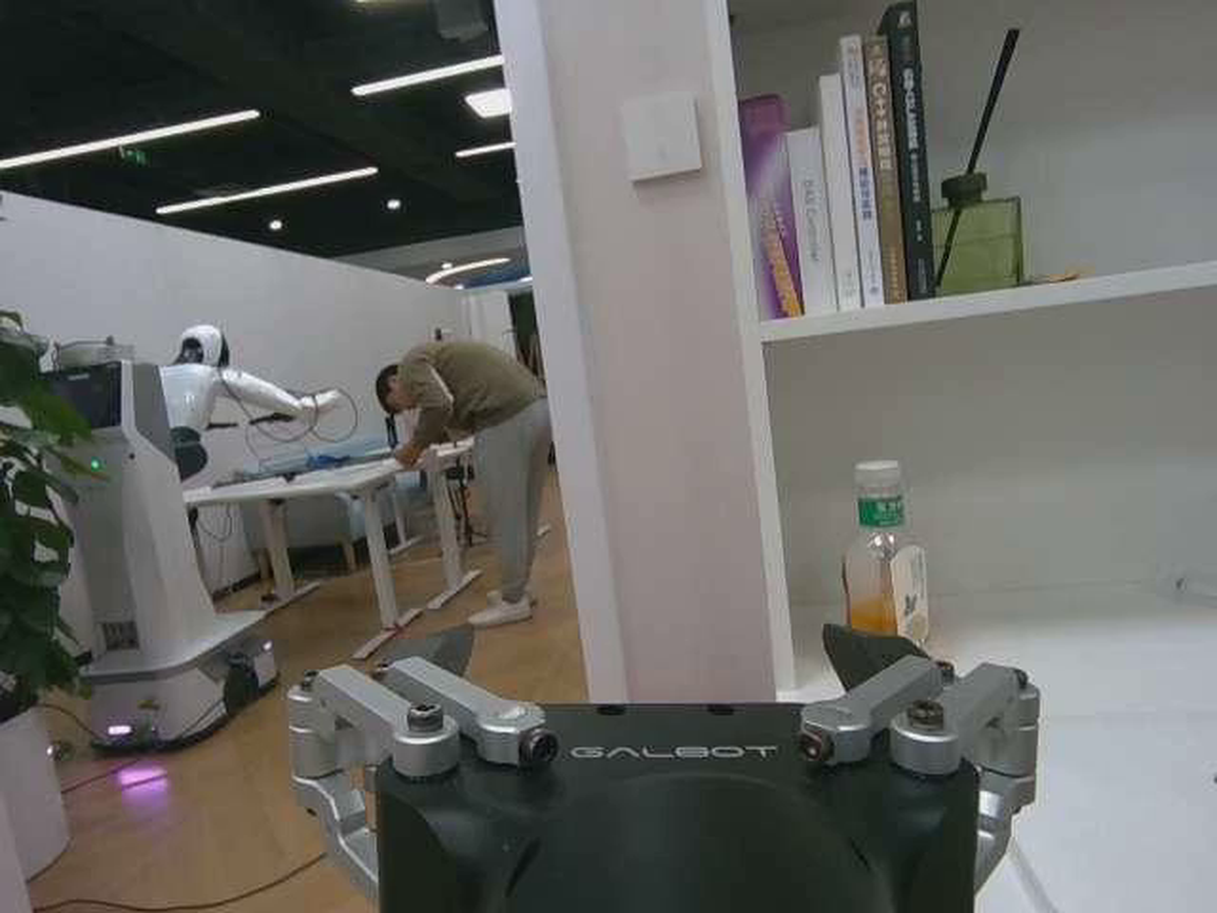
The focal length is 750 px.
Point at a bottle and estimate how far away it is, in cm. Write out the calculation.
Position in the image: (885, 565)
Opposite edges: (847, 552), (923, 552)
Apparent span = 923 − 847 = 76 px
True span ≈ 6.6 cm
Distance from the camera = focal length × true span ÷ apparent span = 750 × 6.6 ÷ 76 = 65.1 cm
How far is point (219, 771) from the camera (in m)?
2.281
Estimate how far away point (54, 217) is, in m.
3.539
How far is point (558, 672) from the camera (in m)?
2.702
